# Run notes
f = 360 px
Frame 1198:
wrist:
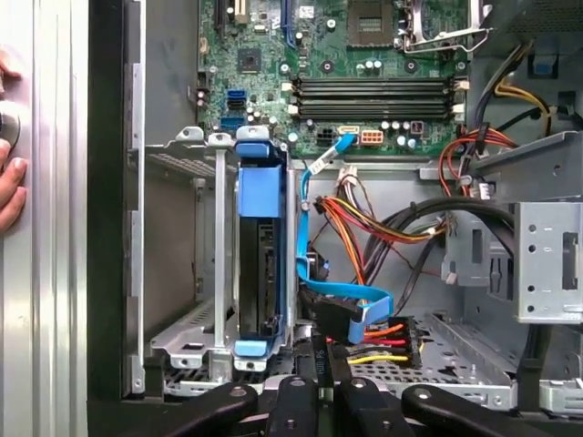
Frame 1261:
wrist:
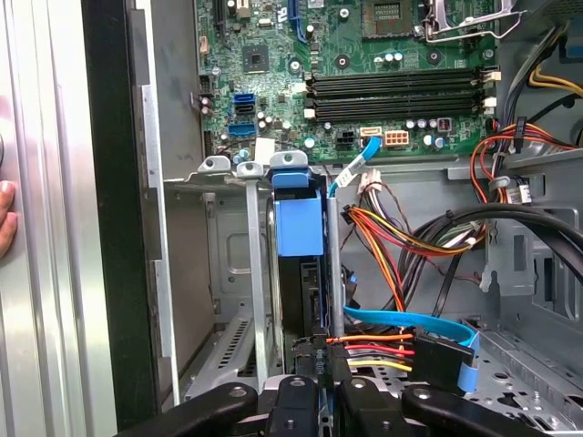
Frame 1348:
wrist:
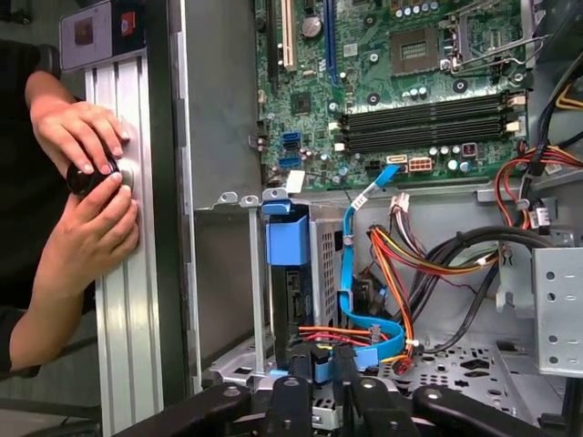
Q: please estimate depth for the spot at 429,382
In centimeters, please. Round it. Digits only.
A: 25
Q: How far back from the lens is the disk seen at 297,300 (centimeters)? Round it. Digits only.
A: 23
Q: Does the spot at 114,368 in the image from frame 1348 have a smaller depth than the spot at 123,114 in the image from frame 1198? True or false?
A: false
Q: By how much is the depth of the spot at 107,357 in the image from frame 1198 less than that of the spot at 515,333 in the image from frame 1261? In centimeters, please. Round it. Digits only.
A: 11
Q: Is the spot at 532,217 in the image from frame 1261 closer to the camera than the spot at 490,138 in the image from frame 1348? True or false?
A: true
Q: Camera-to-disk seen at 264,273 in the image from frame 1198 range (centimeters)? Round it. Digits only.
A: 20
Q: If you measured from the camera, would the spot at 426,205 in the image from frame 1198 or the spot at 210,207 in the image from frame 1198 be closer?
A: spot at 426,205 in the image from frame 1198
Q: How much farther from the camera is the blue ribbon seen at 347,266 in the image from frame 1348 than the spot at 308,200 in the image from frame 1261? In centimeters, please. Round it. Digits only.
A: 12
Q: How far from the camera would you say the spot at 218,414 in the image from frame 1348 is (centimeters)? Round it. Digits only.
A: 10
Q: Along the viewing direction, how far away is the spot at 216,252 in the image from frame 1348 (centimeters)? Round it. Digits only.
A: 30
